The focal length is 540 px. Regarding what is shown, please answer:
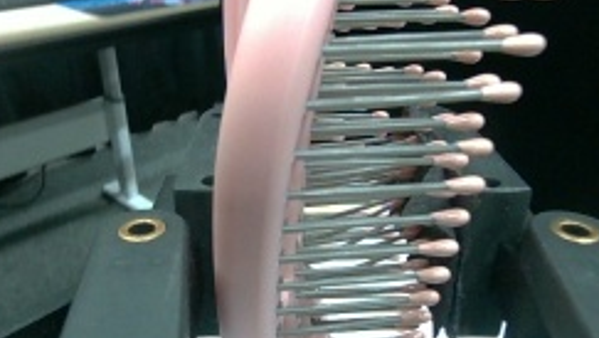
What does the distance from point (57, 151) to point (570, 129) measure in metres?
1.48

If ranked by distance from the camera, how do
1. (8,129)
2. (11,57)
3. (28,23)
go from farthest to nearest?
(8,129)
(28,23)
(11,57)

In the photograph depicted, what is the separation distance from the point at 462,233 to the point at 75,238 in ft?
5.96

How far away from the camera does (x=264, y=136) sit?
65 mm

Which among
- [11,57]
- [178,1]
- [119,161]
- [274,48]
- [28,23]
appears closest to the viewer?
[274,48]

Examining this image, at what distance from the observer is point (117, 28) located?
1.11 metres

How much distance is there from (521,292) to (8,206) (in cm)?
211.4

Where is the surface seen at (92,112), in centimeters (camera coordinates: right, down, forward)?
(-67.6, -18.5, 173.6)

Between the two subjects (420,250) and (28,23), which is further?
(28,23)

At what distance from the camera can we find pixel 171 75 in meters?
2.29

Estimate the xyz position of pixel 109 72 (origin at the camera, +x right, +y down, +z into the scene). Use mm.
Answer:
(-594, -300, 1664)

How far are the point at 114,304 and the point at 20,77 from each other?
1.87 metres

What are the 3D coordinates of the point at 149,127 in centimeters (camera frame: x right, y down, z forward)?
(-65.4, -18.1, 231.6)

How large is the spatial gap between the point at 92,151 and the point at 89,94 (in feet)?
1.46

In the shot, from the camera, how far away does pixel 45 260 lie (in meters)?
1.61

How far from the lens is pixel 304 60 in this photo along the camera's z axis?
6.4 centimetres

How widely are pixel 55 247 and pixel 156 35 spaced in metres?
0.87

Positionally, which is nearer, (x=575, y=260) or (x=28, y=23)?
(x=575, y=260)

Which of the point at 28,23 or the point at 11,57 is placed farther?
the point at 28,23

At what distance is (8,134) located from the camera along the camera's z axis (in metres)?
1.57

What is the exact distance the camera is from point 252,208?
6.7 cm

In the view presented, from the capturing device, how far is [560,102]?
76.3cm

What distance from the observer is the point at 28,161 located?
1.63m
